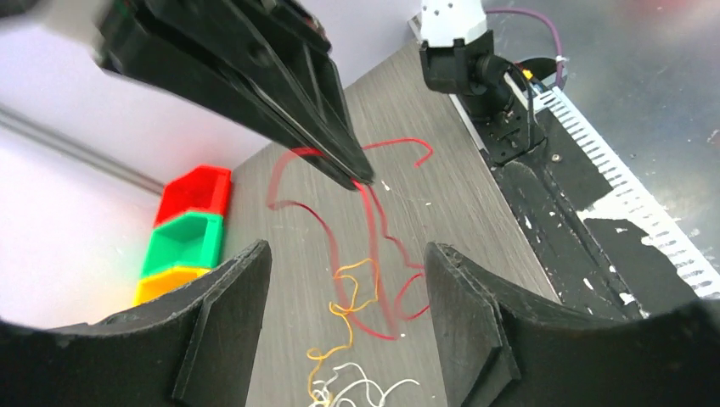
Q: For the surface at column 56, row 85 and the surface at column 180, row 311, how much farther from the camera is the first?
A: About 620 mm
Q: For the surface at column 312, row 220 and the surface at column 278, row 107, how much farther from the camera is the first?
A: About 492 mm
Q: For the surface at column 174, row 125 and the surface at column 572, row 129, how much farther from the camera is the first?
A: About 356 mm
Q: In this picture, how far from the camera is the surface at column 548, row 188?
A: About 447 mm
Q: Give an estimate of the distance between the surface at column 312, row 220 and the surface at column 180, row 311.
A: About 587 mm
